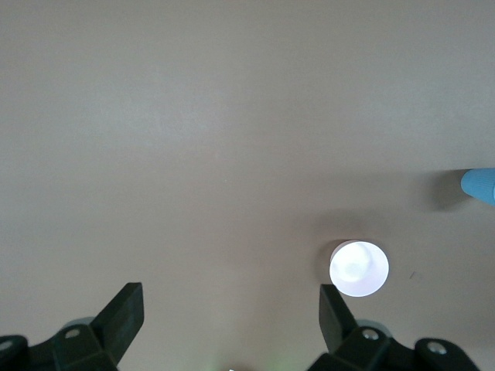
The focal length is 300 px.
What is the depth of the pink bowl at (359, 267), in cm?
62.0
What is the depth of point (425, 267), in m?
0.64
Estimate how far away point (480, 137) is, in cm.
59.3
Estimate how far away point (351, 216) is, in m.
0.63
